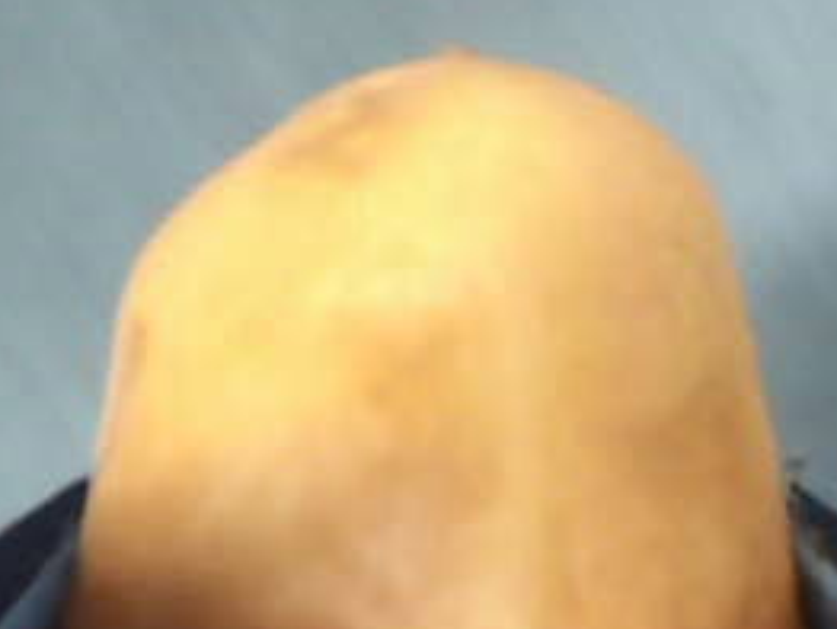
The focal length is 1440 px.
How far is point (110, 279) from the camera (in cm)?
35.9
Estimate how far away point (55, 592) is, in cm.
10.8
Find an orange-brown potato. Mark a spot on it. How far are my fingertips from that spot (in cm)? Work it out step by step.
Where the fingertips would meet: pixel (451, 516), depth ≈ 13.4 cm
Orange-brown potato: pixel (432, 611), depth ≈ 8.8 cm
Forward = object depth - fingertip depth = 8.8 - 13.4 = -4.6 cm
Right of the fingertips ≈ -0.1 cm
Down from the fingertips ≈ -0.3 cm
Distance = √(forward² + right² + down²) = √((-4.6)² + (-0.1)² + (-0.3)²) = 4.6 cm
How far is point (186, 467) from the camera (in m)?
0.100
